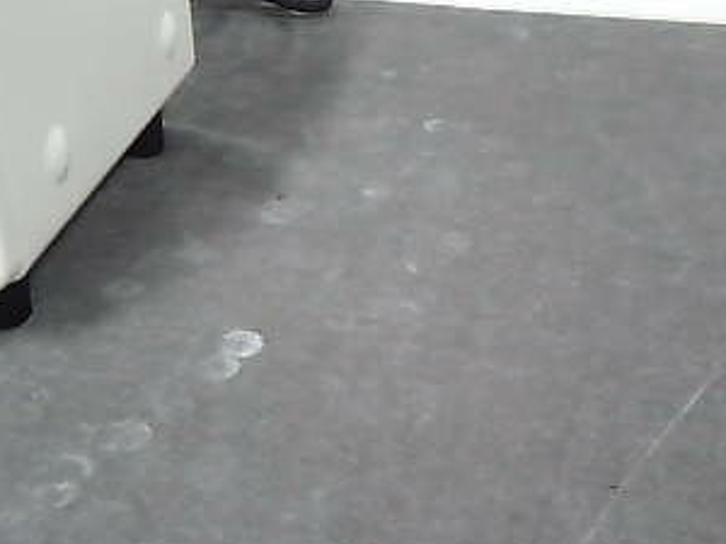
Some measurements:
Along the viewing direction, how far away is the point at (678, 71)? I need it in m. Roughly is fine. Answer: 0.61 metres
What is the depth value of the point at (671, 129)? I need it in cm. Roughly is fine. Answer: 53 centimetres
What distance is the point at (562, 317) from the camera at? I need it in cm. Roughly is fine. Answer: 38 centimetres
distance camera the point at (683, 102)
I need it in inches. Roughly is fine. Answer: 22 inches
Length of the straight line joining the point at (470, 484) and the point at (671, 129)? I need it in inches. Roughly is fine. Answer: 11 inches
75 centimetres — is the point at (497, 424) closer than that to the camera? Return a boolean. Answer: true
